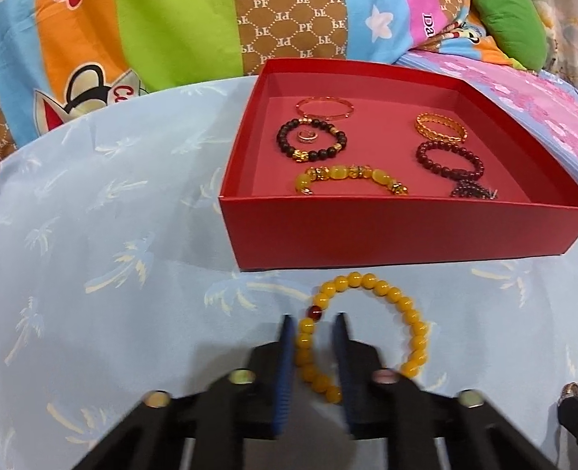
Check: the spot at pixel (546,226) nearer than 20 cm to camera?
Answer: yes
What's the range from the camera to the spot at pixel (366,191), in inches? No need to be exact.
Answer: 7 in
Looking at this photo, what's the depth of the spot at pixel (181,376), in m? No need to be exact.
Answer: 0.11 m
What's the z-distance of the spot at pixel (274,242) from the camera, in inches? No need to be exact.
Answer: 5 in
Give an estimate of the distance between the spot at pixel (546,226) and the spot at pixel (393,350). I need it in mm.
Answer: 122 mm
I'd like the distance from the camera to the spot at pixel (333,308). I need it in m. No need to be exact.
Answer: 0.13 m
